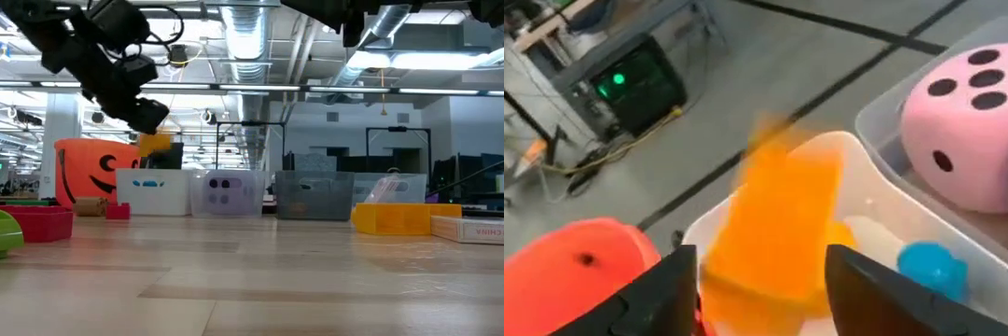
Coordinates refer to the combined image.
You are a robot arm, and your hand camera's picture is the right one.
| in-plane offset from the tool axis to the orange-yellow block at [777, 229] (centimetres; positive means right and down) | [0.3, -0.7] |
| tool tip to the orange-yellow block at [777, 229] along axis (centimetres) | 0.7 |
